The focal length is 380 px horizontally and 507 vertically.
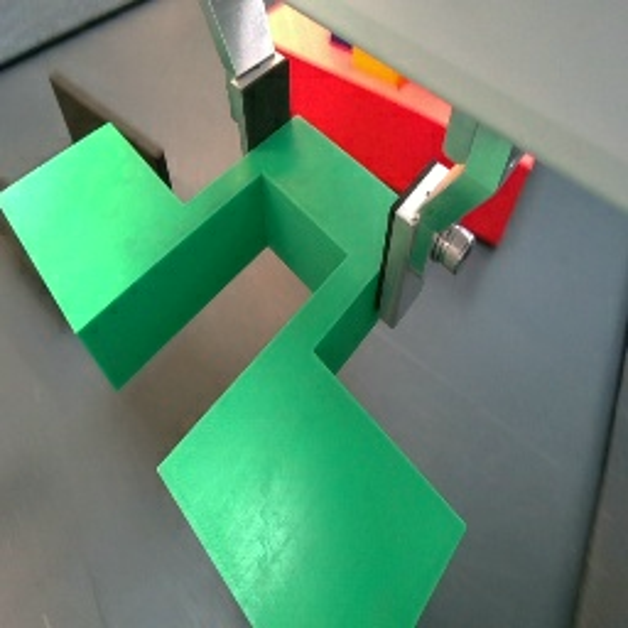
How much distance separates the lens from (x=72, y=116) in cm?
28.2

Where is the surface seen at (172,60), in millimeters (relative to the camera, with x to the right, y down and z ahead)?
(-139, -197, 394)

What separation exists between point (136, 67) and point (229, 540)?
401 millimetres

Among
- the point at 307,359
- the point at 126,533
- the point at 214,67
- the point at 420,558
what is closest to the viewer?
the point at 420,558

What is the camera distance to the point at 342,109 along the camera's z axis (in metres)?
0.29

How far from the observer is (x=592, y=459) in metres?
0.20

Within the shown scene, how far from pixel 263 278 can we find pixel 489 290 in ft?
0.49

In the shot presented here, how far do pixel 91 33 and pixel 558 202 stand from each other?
1.574ft

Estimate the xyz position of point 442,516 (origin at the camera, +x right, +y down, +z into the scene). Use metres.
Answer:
(0.035, 0.039, 0.098)

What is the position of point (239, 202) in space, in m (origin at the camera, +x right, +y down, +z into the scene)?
(-0.026, -0.033, 0.149)

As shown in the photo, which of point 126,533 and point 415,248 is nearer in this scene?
point 415,248

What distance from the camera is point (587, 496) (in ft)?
0.62

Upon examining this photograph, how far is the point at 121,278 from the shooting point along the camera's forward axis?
0.421 ft

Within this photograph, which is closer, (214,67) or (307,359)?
(307,359)

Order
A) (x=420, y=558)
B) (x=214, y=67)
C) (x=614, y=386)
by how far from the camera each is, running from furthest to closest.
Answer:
(x=214, y=67)
(x=614, y=386)
(x=420, y=558)

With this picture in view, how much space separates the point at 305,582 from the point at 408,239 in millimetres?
76

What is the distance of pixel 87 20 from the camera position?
1.362ft

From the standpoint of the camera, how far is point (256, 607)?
0.290 feet

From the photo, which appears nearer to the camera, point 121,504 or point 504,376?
point 121,504

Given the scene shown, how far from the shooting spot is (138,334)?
0.14 meters

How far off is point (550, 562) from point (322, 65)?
26.8 cm

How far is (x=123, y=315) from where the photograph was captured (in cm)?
13.1
